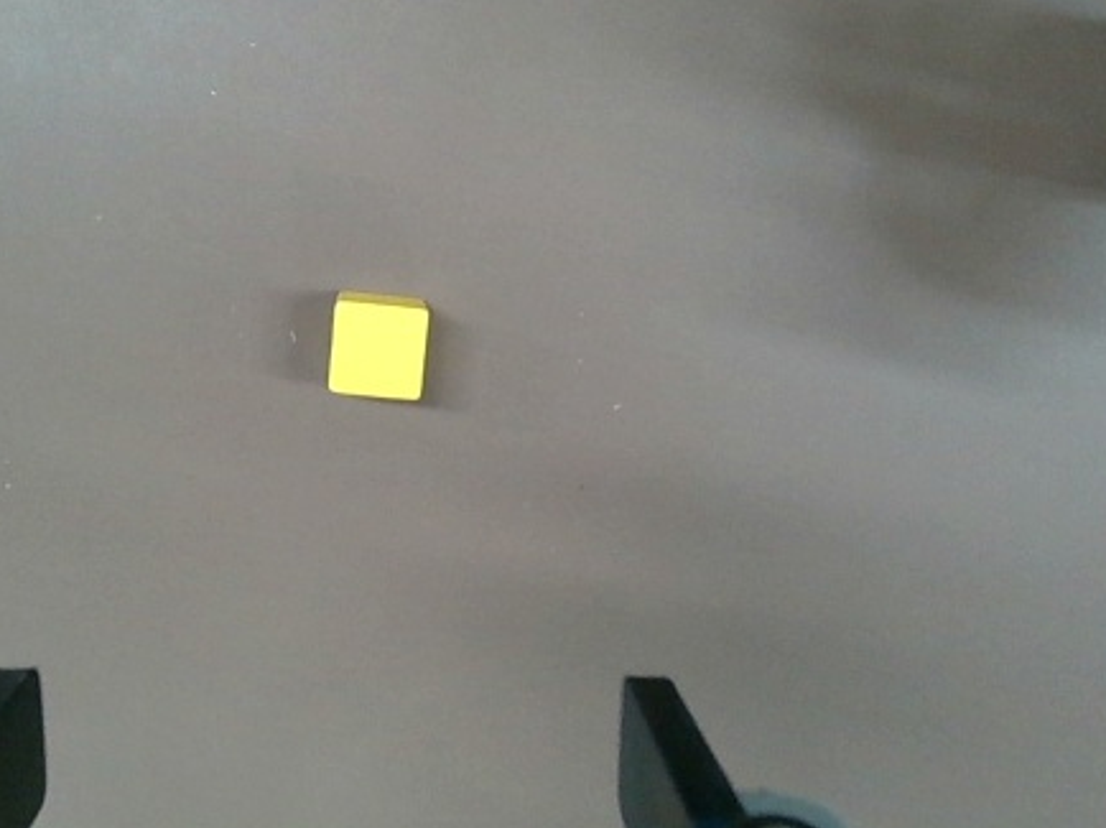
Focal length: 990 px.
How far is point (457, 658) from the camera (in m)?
0.603
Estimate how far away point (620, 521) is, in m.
0.590
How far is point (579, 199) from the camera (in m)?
0.558
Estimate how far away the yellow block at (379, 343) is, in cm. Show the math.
Actual size ≈ 5.2 cm
Endpoints: (374, 395), (384, 296)
Apparent size = √((384 - 374)² + (395 - 296)²) = 100 px
Distance from the camera = focal length · actual size / apparent size = 990 · 5.2 / 100 = 51.5 cm
